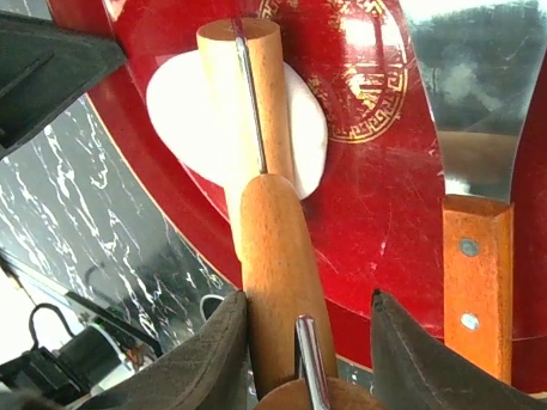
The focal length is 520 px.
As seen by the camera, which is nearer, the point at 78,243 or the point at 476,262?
the point at 476,262

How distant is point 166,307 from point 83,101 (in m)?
0.204

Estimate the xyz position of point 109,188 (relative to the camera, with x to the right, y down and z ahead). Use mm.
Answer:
(-125, -12, 417)

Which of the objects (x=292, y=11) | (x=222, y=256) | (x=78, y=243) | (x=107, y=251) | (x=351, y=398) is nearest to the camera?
(x=351, y=398)

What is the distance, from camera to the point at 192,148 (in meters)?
0.259

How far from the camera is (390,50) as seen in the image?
7.07 inches

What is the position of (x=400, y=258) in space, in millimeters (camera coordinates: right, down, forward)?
(58, 25, 232)

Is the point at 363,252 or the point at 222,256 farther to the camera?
the point at 222,256

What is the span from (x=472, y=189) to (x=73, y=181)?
0.376 metres

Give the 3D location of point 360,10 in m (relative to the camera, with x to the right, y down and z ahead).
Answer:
(0.030, -0.067, 0.179)

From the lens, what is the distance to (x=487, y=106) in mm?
148

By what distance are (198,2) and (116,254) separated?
1.021 ft

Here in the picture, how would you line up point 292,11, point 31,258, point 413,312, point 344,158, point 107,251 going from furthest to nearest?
point 31,258, point 107,251, point 413,312, point 344,158, point 292,11

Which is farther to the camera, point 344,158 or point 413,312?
point 413,312

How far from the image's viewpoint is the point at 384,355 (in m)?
0.113

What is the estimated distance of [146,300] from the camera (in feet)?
1.663

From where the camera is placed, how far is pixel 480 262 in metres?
0.164

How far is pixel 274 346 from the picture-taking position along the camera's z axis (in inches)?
5.02

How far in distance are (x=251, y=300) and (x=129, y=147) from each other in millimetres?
180

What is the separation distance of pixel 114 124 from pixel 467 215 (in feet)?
0.667

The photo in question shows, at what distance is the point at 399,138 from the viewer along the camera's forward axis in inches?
7.75

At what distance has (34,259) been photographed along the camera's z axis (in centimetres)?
71.9

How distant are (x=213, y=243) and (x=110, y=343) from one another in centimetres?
39.1
